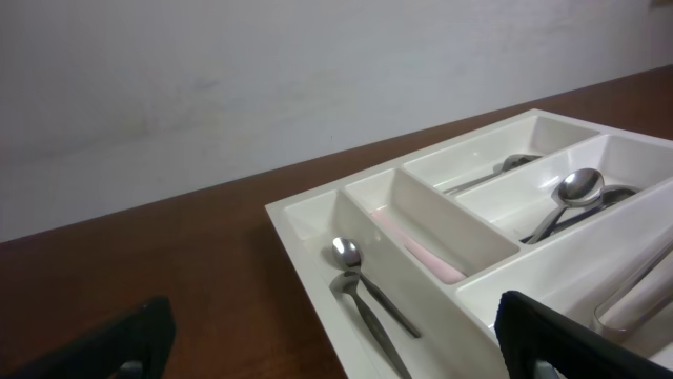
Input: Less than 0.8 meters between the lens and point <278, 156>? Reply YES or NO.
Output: YES
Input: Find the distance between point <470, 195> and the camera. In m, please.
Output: 0.365 meters
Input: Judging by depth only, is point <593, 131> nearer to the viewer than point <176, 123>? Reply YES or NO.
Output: YES
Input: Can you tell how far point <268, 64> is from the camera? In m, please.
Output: 0.547 meters
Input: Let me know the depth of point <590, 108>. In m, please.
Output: 0.613 meters
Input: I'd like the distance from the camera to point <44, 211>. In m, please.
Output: 0.550 meters
